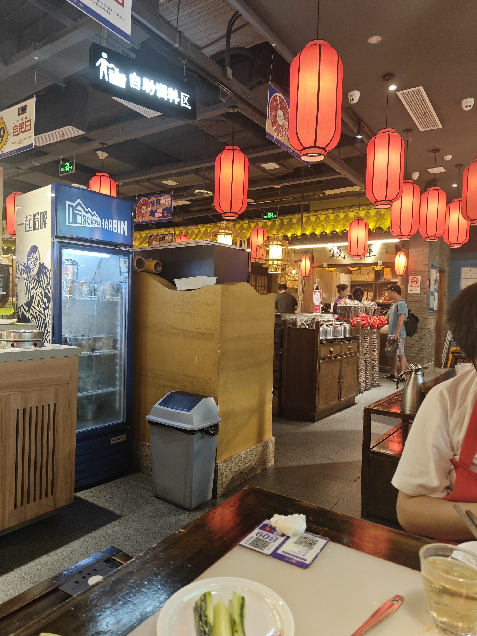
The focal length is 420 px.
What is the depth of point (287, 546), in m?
0.710
